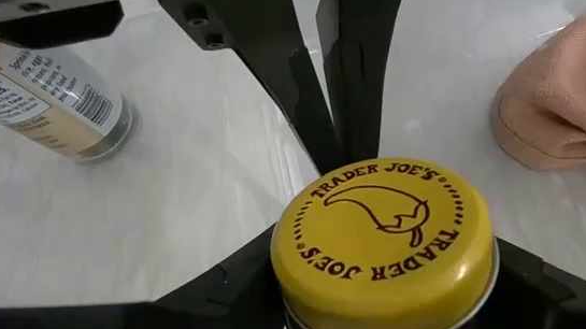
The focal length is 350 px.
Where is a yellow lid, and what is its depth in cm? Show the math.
Pixel: (382, 244)
Endpoints: (271, 252), (491, 252)
Span in pixels = 491 - 271 = 220 px
Actual span ~ 4.5 cm
Depth = focal length * actual span / span in pixels = 350 * 4.5 / 220 = 7.2 cm
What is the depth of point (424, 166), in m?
0.088
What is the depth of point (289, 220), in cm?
8.1
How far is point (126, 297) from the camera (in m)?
0.204
